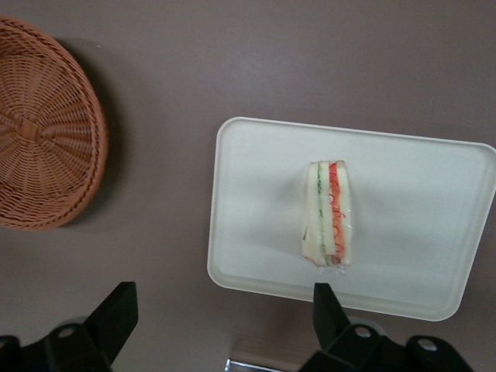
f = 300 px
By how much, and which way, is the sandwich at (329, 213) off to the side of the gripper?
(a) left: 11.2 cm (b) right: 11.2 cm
b
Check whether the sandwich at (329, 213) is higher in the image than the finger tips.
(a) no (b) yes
b
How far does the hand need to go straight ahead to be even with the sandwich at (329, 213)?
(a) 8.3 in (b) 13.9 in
a
